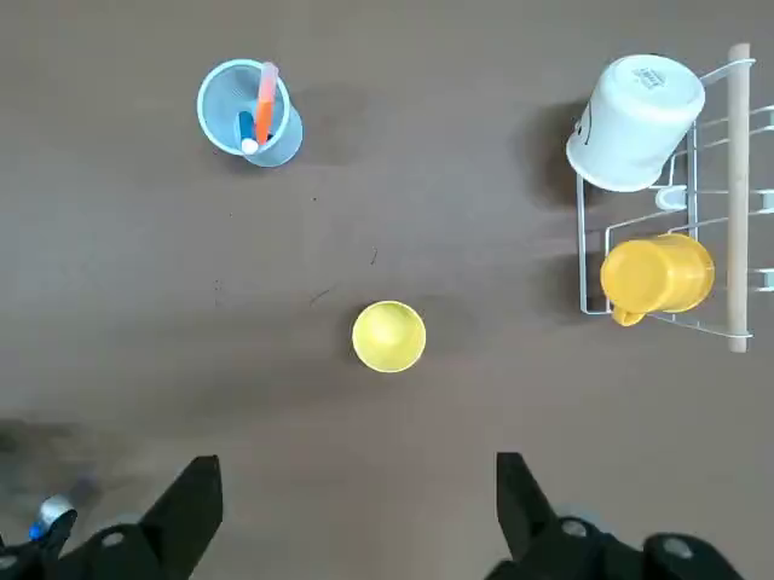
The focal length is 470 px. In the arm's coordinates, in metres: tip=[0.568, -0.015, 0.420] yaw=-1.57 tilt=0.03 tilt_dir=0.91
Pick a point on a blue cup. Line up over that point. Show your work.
Blue cup: at (230, 87)
Going straight down, the gripper lands at: (390, 308)
Offset right in the image ≈ -0.161 m
Offset up in the image ≈ 0.233 m
Image right, in the arm's axes = (cos(yaw), sin(yaw)) = (cos(-1.57), sin(-1.57)) = (0.001, -1.000)
Image up, in the arm's axes = (-sin(yaw), cos(yaw)) = (1.000, 0.001)
Move = offset right × image right + offset up × image up = -0.161 × (0.001, -1.000) + 0.233 × (1.000, 0.001) = (0.233, 0.161) m
Target = tip + move = (0.568, -0.015) + (0.233, 0.161) = (0.801, 0.146) m
Length of the move = √(0.233² + 0.161²) = 0.283 m
Lined up before moving (within 0.02 m)? 0.283 ≥ 0.02, so no
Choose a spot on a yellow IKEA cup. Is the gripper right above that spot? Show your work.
Yellow IKEA cup: at (665, 272)
Going straight down, the gripper lands at: (390, 308)
Offset right in the image ≈ 0.237 m
Offset up in the image ≈ 0.046 m
Image right, in the arm's axes = (cos(yaw), sin(yaw)) = (cos(-1.57), sin(-1.57)) = (0.001, -1.000)
Image up, in the arm's axes = (-sin(yaw), cos(yaw)) = (1.000, 0.001)
Move = offset right × image right + offset up × image up = 0.237 × (0.001, -1.000) + 0.046 × (1.000, 0.001) = (0.046, -0.237) m
Target = tip + move = (0.568, -0.015) + (0.046, -0.237) = (0.614, -0.252) m
Length of the move = √(0.046² + (-0.237)²) = 0.241 m
Lined up (within 0.02 m)? 0.241 ≥ 0.02, so no
